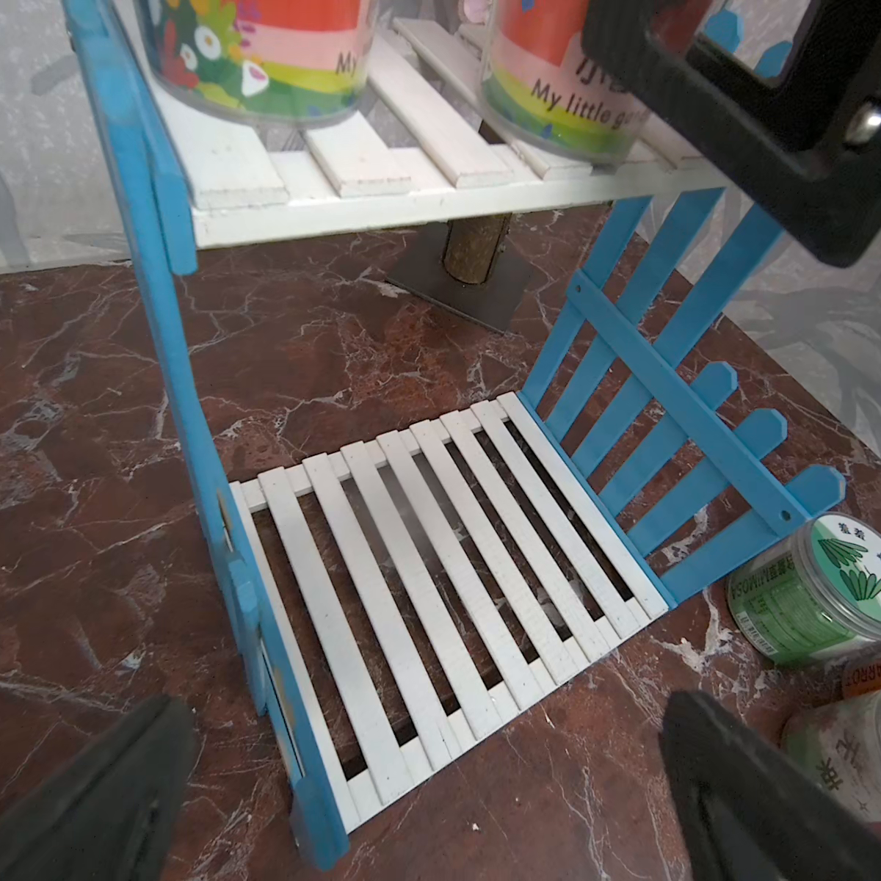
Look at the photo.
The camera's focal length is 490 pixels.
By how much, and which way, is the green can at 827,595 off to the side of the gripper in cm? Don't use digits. right: twenty-seven centimetres
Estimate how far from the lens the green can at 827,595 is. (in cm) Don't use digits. thirty-three centimetres
